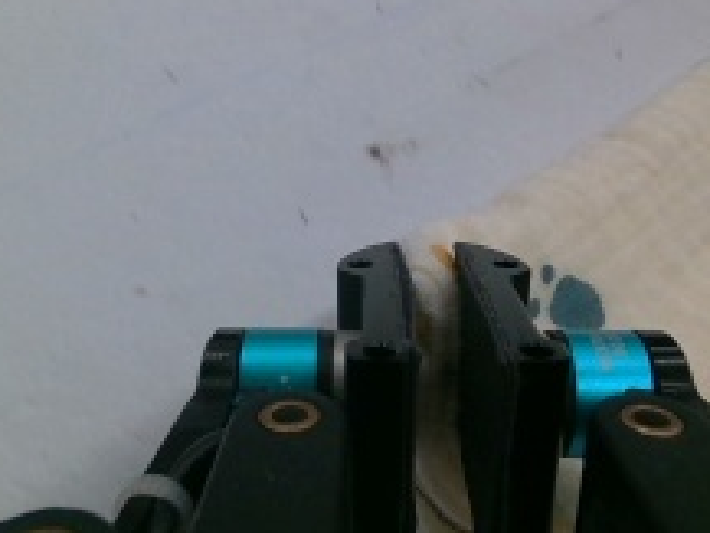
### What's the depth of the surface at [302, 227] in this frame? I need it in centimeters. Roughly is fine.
16 cm

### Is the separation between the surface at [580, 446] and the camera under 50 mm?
no

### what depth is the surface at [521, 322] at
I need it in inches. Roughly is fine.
3 in

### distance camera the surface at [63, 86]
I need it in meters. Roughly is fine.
0.18 m

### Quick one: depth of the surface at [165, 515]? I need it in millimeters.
63 mm

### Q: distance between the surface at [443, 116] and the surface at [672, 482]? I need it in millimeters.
136 mm

